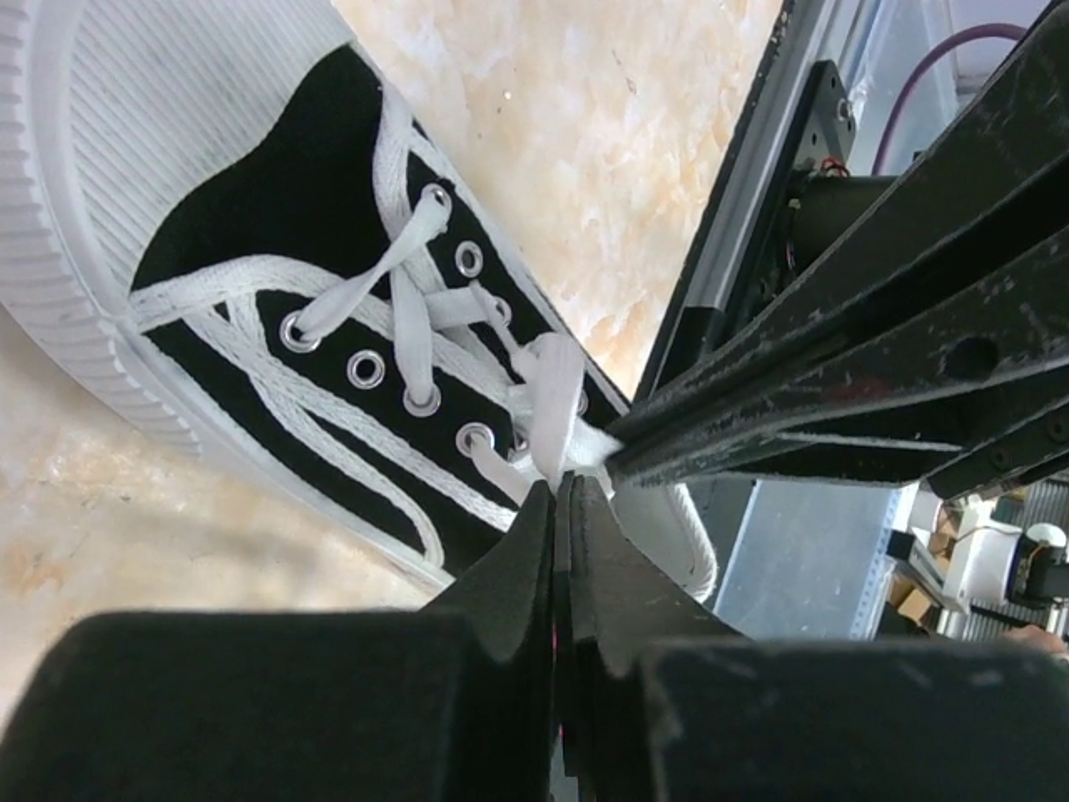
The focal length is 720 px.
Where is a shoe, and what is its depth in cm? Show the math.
Position in the image: (239, 249)
Edges: (70, 374), (412, 119)
Size in pixels = sqrt((412 - 70)^2 + (374 - 119)^2) = 427 px
Actual size: about 9.1 cm
Depth = focal length * actual size / size in pixels = 720 * 9.1 / 427 = 15.3 cm
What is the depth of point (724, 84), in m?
0.36
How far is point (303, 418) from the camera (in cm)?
15.8
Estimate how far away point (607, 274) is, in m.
0.31
